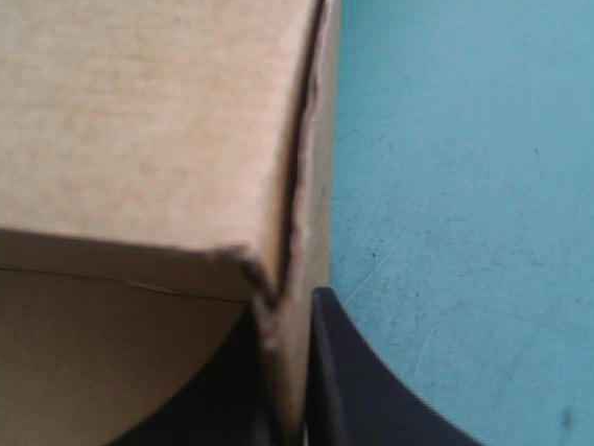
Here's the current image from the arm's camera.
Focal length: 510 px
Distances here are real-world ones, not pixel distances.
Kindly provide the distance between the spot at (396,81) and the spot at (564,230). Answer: 13.5 cm
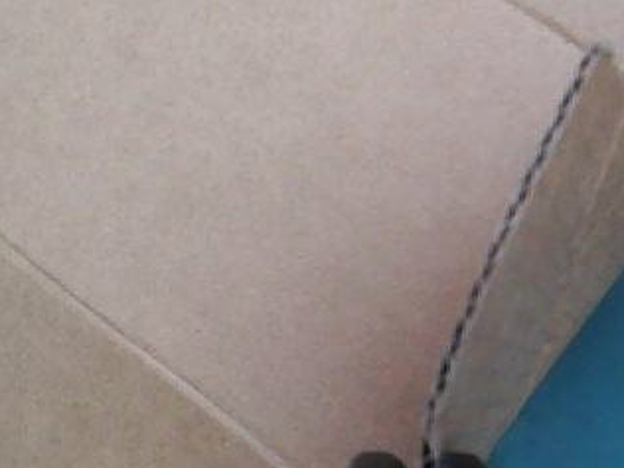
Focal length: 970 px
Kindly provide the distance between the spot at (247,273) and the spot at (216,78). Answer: 4.7 cm
